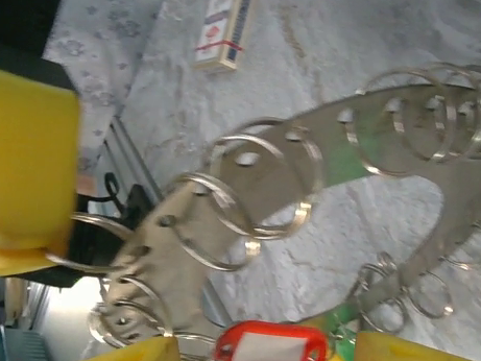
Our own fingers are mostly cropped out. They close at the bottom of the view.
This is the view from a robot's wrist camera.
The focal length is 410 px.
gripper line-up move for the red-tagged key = 0.1cm right, 2.4cm down
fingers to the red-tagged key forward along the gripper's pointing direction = 2.3cm
